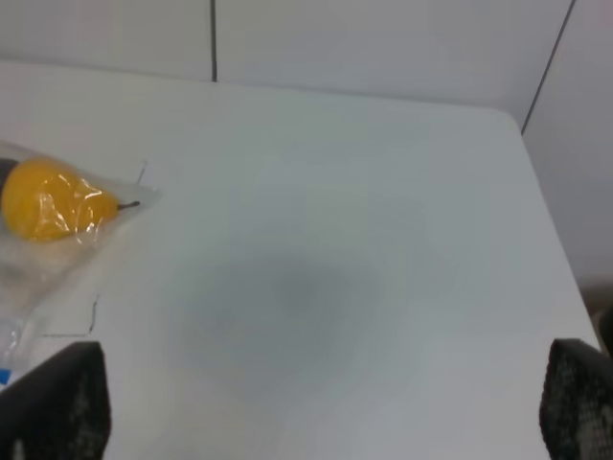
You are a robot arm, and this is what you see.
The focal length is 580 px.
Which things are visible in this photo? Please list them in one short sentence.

The photo shows a white tabletop, a rounded yellow-orange object with a dark stem-like tip, clear plastic wrapping, pale panels behind the table, and two dark gripper fingers at the lower edges.

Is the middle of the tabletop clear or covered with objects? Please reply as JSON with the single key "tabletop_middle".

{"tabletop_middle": "clear"}

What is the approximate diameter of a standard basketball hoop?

A standard basketball hoop has an inner diameter of about 46 centimetres, or 18 inches.

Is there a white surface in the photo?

Yes, there is.

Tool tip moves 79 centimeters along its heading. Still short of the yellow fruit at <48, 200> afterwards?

No

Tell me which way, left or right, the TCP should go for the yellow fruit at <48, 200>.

Left

